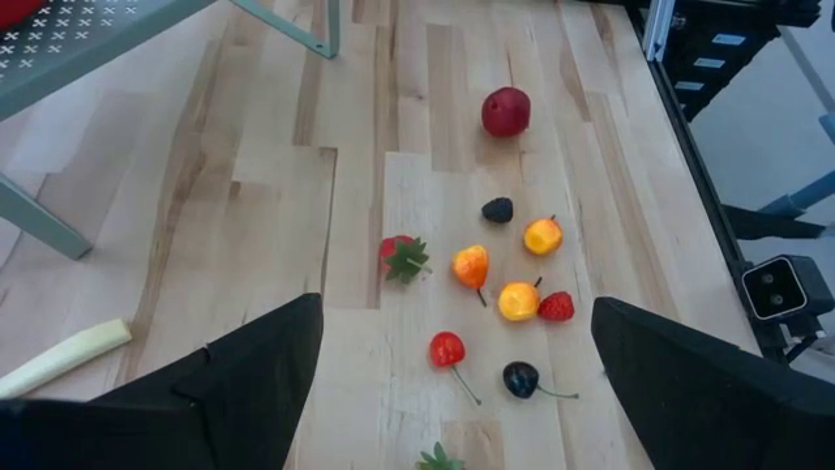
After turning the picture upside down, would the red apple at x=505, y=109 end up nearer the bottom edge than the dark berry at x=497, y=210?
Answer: yes
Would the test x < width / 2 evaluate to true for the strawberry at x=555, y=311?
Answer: no
